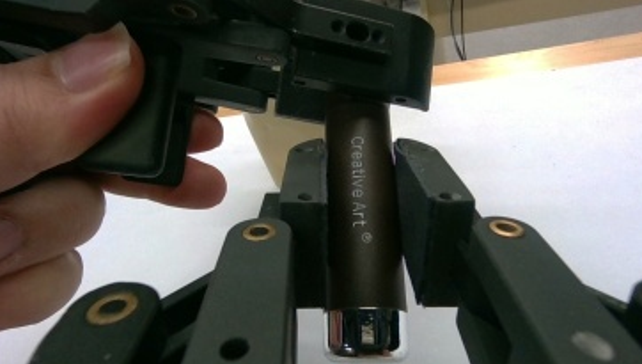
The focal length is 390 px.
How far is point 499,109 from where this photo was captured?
326 mm

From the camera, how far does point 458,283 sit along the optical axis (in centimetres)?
7.8

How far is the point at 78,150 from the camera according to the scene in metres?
0.093

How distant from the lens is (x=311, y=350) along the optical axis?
19.6cm

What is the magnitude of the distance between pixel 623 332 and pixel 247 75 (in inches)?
4.87

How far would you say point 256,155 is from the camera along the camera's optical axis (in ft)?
1.255

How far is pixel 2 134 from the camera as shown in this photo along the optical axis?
8.1 centimetres

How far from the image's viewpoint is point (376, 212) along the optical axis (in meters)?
0.090

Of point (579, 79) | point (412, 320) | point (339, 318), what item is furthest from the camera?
point (579, 79)

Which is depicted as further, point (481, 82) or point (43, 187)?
point (481, 82)

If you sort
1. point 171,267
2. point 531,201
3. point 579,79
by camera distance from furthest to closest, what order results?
point 579,79, point 171,267, point 531,201

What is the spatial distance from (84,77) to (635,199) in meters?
0.262

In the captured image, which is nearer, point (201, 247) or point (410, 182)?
point (410, 182)

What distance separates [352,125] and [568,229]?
170 mm

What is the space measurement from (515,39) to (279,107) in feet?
5.046

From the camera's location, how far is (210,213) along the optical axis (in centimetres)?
32.2

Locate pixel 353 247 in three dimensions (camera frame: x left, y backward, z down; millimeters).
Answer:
(-7, -85, 15)

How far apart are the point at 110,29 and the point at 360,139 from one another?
0.064m

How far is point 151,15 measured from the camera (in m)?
0.082

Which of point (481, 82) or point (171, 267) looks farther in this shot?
point (481, 82)

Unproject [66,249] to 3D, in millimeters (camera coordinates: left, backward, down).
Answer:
(70, -108, 19)

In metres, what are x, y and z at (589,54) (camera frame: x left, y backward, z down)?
(-0.285, -0.396, -0.136)

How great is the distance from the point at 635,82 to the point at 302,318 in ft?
1.041
